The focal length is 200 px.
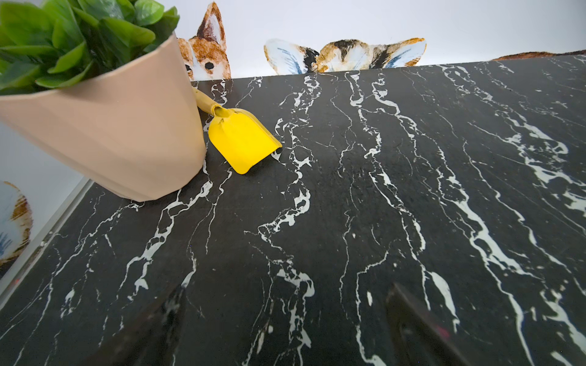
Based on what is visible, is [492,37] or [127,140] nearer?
[127,140]

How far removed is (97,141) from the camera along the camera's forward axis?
147mm

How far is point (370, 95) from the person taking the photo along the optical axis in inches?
12.70

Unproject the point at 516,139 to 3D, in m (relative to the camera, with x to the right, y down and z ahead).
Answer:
(0.268, -0.044, 0.241)

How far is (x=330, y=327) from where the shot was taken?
141 millimetres

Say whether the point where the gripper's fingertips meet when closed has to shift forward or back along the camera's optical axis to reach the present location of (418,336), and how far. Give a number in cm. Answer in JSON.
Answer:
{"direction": "back", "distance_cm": 2.3}

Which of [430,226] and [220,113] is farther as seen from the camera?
[220,113]

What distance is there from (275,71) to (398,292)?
40.0 cm

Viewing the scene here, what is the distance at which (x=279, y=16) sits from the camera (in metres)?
0.34

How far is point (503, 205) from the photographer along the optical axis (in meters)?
0.19

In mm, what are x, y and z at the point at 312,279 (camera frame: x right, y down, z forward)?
(19, 73, 160)

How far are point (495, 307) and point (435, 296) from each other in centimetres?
3.9

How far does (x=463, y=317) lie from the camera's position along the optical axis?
14.1cm

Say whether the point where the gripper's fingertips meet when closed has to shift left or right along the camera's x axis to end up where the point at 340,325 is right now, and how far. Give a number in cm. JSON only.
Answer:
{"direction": "right", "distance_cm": 3.6}

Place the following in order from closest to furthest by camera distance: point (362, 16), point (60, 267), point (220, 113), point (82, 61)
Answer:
point (82, 61), point (60, 267), point (220, 113), point (362, 16)

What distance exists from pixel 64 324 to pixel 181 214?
4.14 inches

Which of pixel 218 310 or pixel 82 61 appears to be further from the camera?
pixel 218 310

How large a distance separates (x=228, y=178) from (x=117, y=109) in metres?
0.11

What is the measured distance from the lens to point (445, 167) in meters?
0.22

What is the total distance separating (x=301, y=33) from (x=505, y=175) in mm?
341

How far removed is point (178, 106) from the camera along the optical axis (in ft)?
0.58

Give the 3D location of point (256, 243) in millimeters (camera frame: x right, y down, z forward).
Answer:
(-29, 53, 181)

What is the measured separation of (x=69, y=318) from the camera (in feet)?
0.51

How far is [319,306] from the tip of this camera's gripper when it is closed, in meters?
0.07

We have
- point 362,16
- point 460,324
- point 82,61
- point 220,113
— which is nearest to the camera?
point 82,61

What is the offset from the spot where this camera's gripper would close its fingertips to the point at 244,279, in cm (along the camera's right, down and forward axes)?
(-3.5, 2.4, 6.8)

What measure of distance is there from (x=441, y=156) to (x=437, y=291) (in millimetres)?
145
